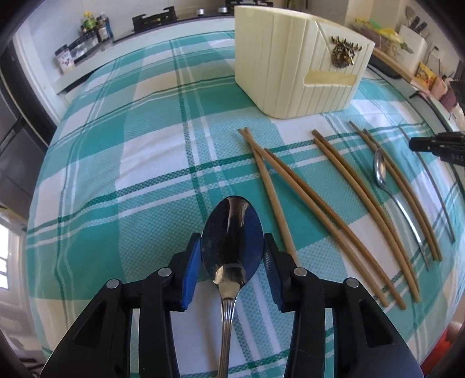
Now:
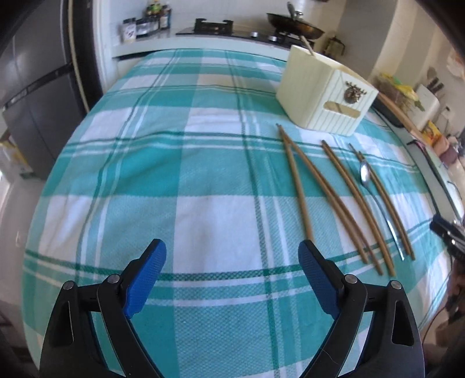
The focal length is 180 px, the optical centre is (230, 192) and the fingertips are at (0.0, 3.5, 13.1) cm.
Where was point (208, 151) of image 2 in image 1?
[147, 215]
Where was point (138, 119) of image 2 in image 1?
[73, 183]
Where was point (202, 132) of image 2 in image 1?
[136, 183]
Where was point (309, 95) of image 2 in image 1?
[279, 69]
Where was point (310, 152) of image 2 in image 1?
[298, 160]
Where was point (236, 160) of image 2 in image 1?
[185, 218]
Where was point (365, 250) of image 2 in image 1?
[384, 290]
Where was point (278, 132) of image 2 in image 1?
[244, 142]
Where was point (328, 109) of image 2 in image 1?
[312, 83]
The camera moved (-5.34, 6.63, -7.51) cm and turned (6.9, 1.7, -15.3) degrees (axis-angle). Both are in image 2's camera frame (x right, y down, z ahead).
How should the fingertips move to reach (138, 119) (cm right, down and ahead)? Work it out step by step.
Same point in image 1: (73, 183)
Lens distortion: too large to triangulate
Depth ~ 23.0 cm
Right of the camera ~ -13.9 cm
Down from the camera ~ -11.0 cm
Offset = (right, down, depth) - fingertips = (-13.9, -11.0, 23.0) - (0.0, 3.5, 13.1) = (-13.9, -14.5, 9.9) cm
Is that point where the fingertips would close? no
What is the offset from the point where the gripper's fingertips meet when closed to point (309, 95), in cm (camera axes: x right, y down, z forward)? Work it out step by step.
Same point in image 1: (279, 69)
Lens distortion: too large to triangulate
Depth ~ 23.2 cm
Right of the camera ~ 12.2 cm
Down from the camera ~ -15.1 cm
Offset = (right, down, depth) - fingertips = (12.2, -15.1, 23.2) - (0.0, 3.5, 13.1) = (12.2, -18.6, 10.1) cm
Is that point where the fingertips would close? no
